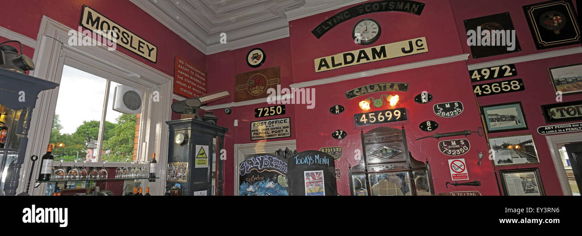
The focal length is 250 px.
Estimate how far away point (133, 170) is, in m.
3.82
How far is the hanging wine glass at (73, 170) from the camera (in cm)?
314.1
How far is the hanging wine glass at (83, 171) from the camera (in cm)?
324.8
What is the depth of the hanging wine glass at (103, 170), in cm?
345.9
